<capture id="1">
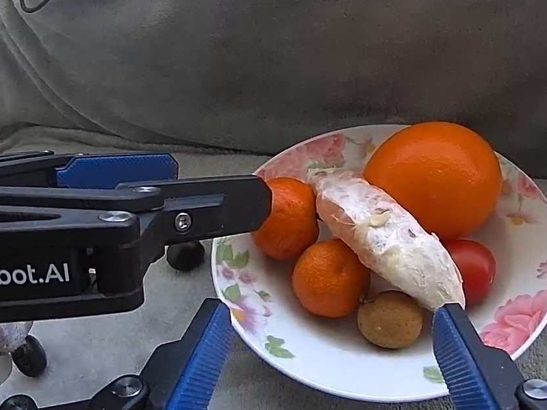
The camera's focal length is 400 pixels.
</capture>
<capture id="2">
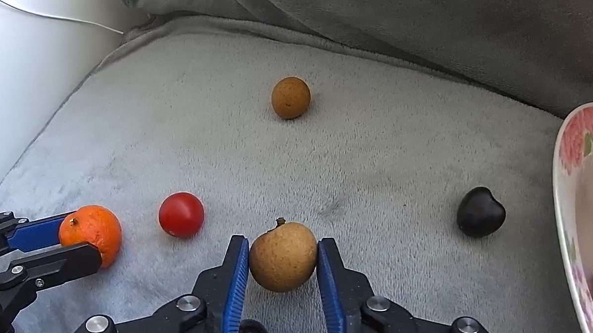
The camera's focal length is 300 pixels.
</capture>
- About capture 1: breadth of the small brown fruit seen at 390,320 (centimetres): 2.9
